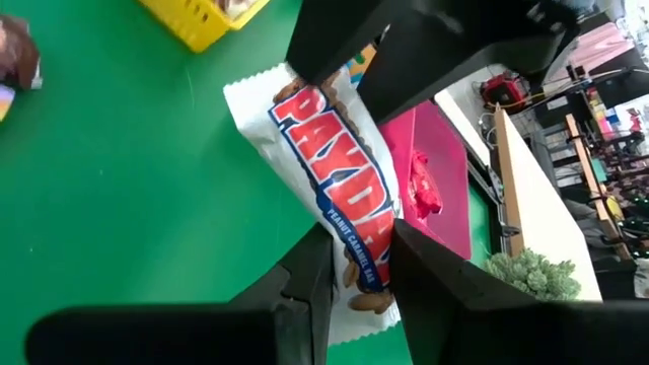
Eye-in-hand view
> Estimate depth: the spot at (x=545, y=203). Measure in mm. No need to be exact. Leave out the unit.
879
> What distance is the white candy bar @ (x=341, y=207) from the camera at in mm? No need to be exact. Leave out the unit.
93
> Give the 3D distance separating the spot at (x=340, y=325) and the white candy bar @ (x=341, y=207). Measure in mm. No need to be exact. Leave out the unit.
41
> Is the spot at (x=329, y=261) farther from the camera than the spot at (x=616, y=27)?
No.
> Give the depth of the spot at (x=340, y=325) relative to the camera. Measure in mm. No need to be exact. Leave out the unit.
106
